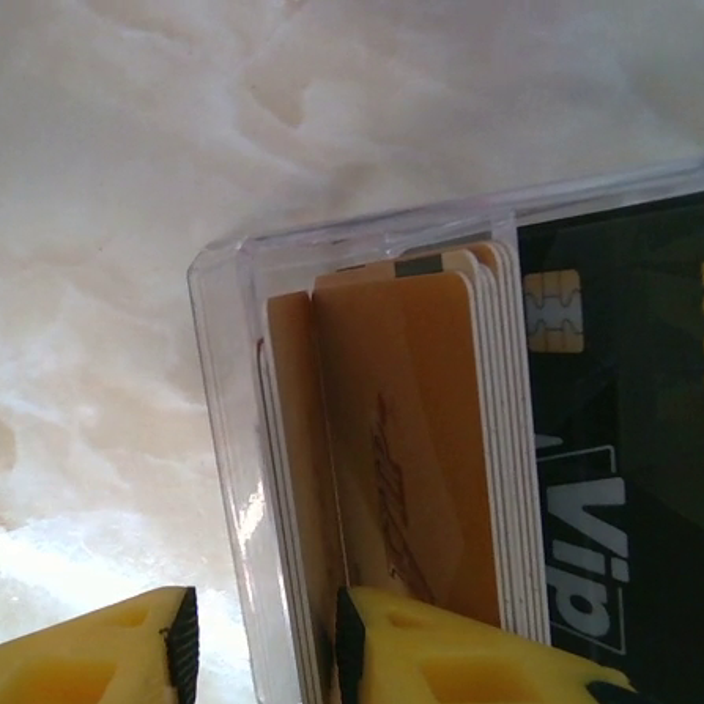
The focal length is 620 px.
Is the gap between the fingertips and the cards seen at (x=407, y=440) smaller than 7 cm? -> Yes
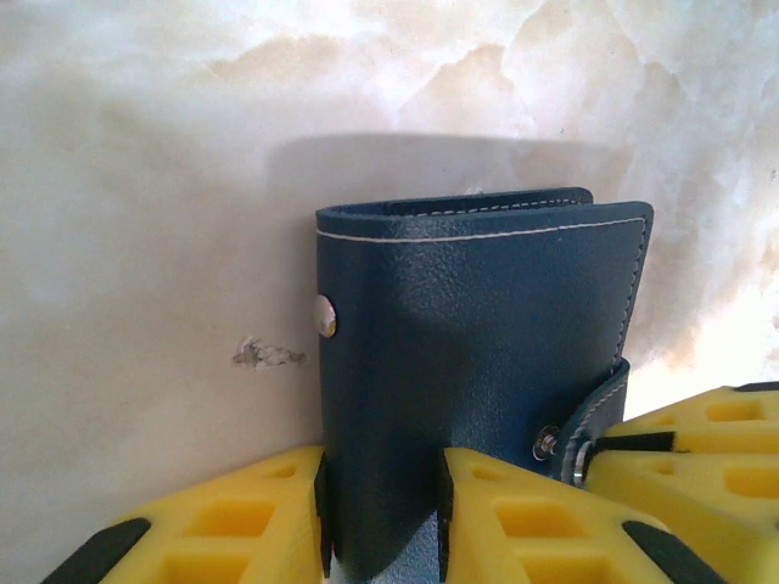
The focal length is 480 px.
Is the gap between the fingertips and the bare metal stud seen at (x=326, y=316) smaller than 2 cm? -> No
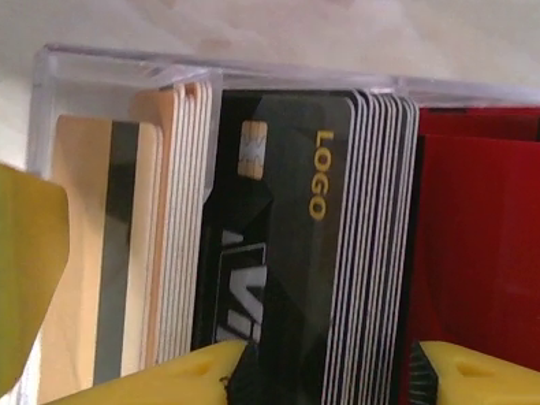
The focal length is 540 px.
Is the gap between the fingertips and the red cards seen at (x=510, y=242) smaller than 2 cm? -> No
